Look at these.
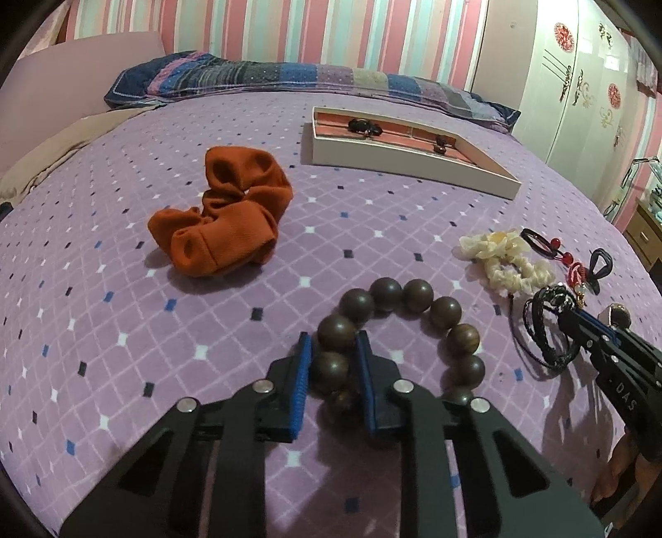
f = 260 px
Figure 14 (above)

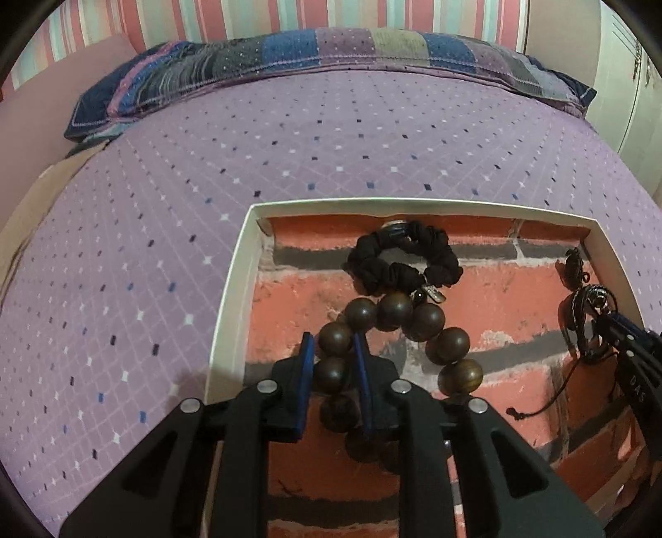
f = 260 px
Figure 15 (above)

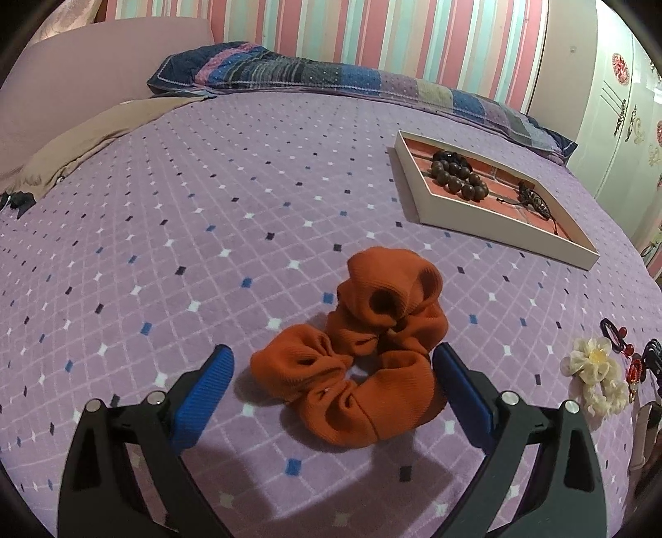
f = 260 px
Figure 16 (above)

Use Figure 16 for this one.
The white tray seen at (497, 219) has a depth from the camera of 22.0 centimeters.
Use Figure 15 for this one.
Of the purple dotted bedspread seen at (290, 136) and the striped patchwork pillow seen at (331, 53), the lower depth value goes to the purple dotted bedspread.
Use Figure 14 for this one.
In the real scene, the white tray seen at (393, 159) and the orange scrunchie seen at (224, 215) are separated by 23.2 centimeters, point to point.
